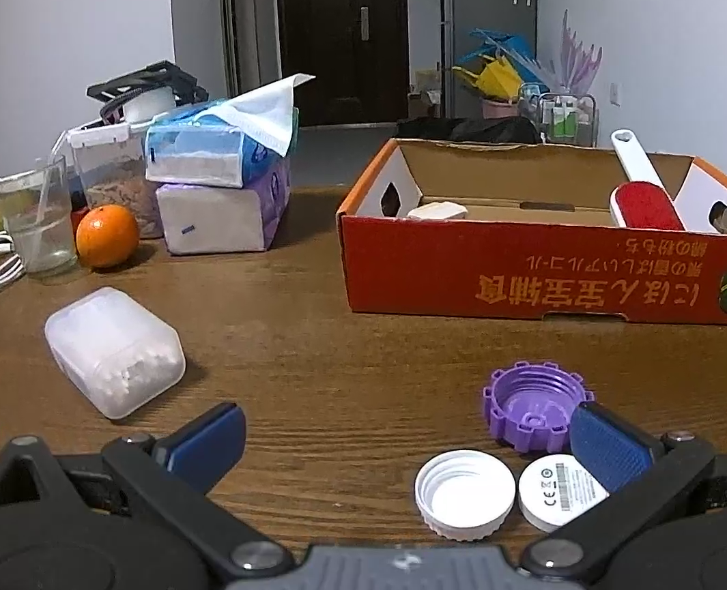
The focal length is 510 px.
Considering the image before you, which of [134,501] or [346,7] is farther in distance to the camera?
[346,7]

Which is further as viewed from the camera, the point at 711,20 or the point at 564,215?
the point at 711,20

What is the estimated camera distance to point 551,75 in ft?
7.717

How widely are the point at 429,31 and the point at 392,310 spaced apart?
4.529 metres

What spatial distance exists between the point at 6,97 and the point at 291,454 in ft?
10.809

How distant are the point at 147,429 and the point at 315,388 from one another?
10.0 cm

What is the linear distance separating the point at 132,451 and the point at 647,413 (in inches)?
9.88

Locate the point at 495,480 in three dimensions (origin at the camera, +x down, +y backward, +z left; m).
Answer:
(0.078, -0.199, -0.054)

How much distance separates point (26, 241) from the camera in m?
0.423

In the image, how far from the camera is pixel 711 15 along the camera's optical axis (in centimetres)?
93.3

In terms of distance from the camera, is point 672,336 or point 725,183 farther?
point 725,183

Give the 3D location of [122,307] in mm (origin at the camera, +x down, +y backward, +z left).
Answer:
(9, -298, 153)

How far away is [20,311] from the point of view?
38.5 cm

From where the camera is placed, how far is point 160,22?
225.2cm

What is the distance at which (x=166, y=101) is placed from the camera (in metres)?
0.474

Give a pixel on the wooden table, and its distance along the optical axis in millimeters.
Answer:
(310,359), 309 millimeters

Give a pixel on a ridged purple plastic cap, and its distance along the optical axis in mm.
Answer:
(536,406), 244 mm

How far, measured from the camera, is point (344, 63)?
4.335 m

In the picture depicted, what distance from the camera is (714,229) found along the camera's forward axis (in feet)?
1.257
